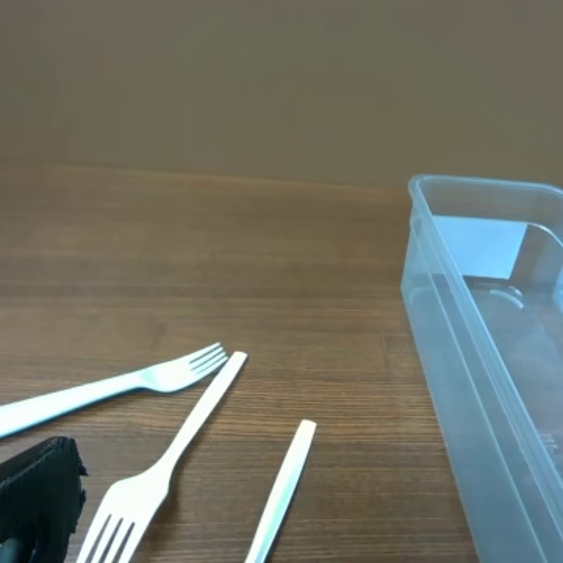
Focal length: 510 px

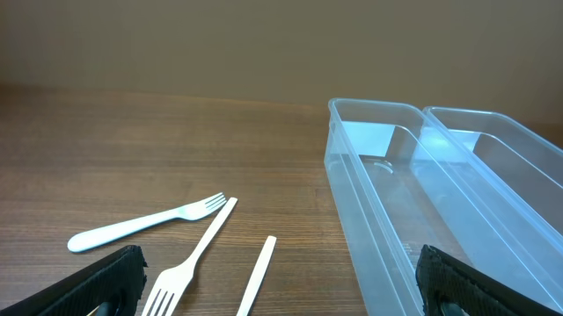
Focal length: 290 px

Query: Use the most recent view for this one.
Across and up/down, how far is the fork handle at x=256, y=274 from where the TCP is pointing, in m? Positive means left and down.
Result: (0.024, 0.147)
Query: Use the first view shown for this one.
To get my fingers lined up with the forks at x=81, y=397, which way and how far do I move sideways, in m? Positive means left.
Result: 0.147
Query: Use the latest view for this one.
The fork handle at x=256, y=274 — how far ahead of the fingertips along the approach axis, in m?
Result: 0.125
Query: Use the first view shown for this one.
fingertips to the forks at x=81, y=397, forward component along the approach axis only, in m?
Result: 0.172
